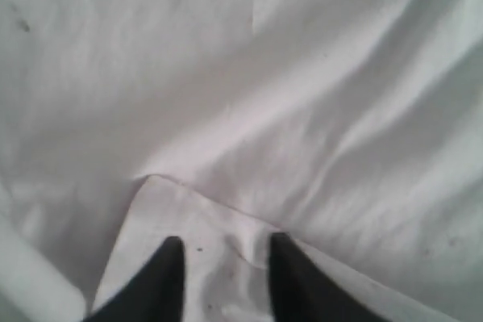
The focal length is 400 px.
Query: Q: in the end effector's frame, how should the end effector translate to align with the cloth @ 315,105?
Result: 3.4 cm right / 3.9 cm up
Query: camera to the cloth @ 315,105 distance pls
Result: Around 15.3 cm
